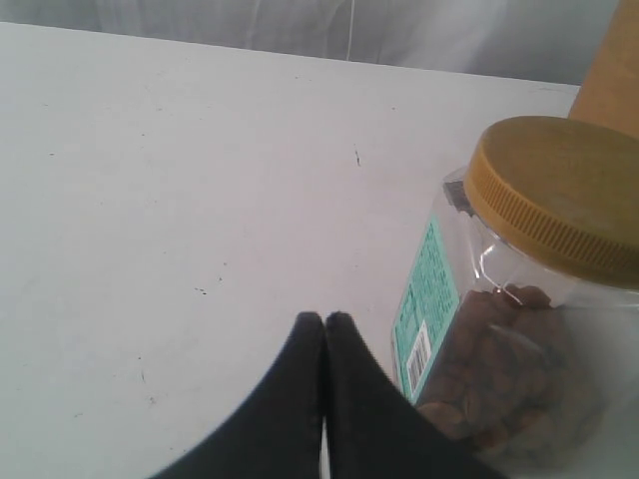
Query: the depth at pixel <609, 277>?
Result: 0.165 m
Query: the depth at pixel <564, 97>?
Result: 0.692 m
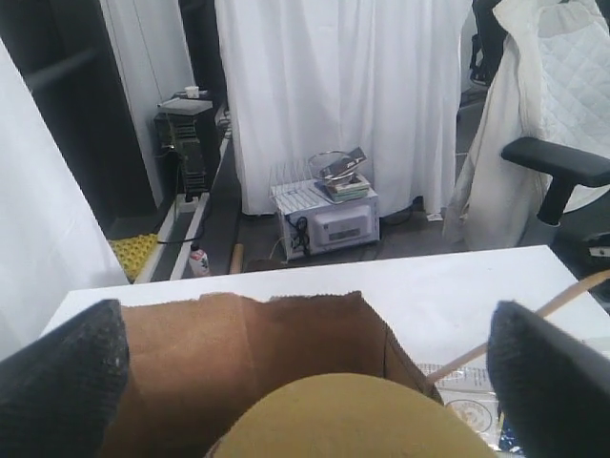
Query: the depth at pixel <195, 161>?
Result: 2.229 m
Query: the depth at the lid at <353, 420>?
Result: 0.142 m
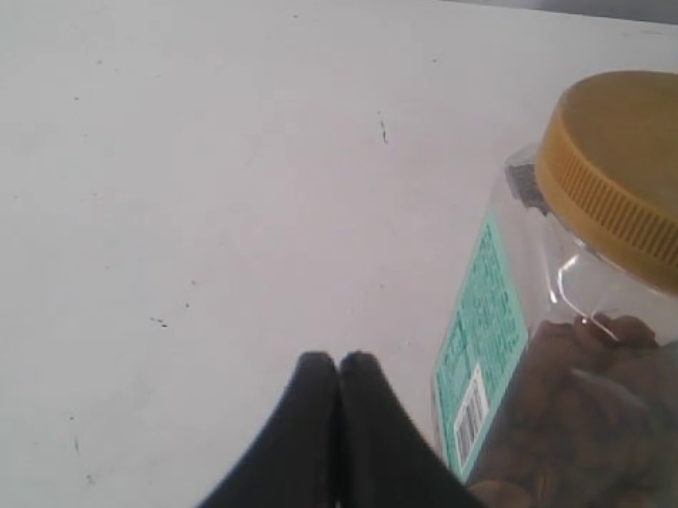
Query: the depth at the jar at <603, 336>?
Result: 0.184 m
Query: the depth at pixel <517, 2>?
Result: 0.753 m
